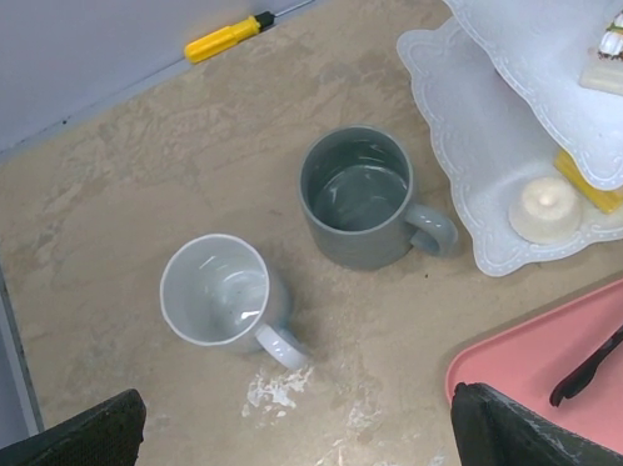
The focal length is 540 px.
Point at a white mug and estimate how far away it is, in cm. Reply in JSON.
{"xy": [225, 296], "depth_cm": 49.2}
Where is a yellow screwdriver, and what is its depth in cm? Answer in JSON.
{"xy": [207, 46], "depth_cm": 55.2}
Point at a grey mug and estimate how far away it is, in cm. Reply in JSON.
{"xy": [364, 163], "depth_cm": 46.8}
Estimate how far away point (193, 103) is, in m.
0.543
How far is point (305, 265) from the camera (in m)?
0.491
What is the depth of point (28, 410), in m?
0.528
